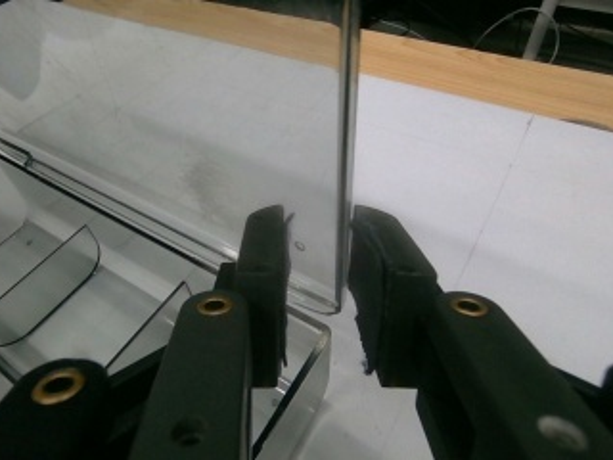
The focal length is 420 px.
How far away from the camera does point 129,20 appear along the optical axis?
0.282 feet

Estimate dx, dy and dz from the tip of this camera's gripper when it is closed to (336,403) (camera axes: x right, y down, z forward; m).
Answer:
(0.007, 0.055, 0.034)

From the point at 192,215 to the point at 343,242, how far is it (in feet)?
0.194

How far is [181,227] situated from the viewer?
13.8 cm

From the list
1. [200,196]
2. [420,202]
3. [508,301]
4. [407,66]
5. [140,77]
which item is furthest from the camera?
[407,66]

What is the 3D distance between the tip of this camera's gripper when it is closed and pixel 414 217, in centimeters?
10.1

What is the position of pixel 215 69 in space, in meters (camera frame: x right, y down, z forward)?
(-0.018, -0.031, 0.080)

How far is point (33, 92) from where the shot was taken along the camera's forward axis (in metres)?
0.145

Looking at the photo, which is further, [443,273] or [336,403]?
[443,273]

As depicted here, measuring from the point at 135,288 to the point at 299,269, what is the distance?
10.6 cm

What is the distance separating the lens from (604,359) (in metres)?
0.153

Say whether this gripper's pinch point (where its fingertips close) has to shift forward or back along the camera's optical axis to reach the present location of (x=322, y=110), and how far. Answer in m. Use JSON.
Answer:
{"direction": "back", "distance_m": 0.042}

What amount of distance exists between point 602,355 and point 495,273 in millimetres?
45

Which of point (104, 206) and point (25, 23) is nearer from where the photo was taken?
point (25, 23)

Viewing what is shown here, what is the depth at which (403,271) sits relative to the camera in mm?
71

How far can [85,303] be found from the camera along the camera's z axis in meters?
0.177

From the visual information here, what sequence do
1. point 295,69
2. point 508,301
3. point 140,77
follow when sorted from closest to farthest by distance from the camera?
1. point 295,69
2. point 140,77
3. point 508,301

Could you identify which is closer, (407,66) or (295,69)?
(295,69)

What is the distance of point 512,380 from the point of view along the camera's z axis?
55 millimetres

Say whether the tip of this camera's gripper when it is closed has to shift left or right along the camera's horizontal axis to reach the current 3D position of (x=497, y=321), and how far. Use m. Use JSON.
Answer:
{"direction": "right", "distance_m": 0.026}

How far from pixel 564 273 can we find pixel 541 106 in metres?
0.156

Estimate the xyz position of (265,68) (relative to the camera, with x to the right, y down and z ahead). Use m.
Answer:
(-0.007, -0.028, 0.072)

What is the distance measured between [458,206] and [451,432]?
15.5 centimetres

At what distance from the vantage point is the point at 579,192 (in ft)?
0.672

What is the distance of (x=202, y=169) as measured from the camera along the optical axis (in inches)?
4.13

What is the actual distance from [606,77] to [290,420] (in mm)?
324

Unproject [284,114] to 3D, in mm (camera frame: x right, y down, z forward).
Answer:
(-4, -21, 77)
